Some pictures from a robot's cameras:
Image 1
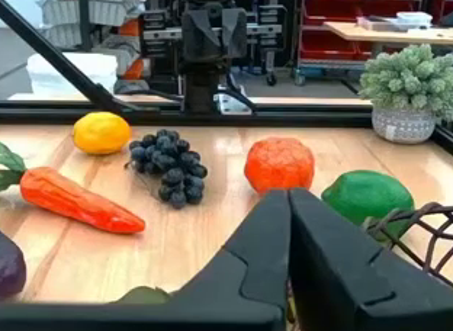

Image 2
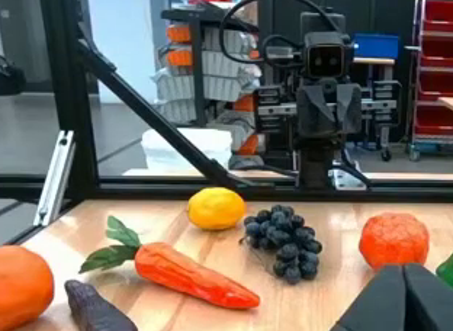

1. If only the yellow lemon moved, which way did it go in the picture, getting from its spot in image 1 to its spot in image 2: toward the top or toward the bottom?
Toward the bottom.
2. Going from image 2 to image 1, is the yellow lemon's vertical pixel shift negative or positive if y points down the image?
Negative.
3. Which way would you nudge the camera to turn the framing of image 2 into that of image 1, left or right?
Right.
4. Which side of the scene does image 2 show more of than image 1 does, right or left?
Left.
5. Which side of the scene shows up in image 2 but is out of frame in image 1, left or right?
Left.
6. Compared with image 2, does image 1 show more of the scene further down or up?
Down.
